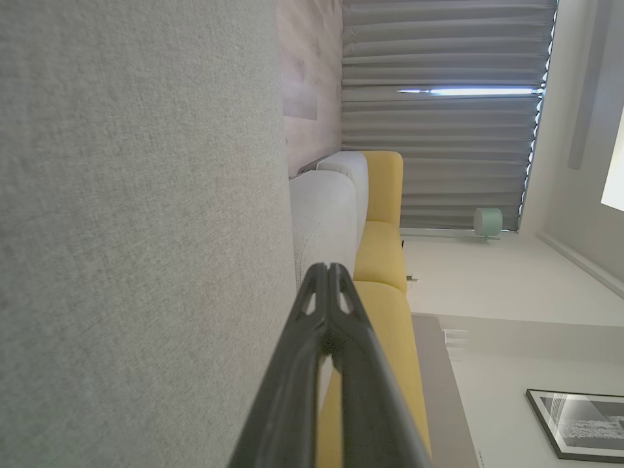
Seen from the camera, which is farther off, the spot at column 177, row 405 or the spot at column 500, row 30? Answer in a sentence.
Between the spot at column 177, row 405 and the spot at column 500, row 30, the more distant from the lens is the spot at column 500, row 30.
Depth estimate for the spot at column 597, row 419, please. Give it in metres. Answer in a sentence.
The distance from the camera to the spot at column 597, row 419 comes out to 1.43 metres.
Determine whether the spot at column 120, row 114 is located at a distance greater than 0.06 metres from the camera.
Yes
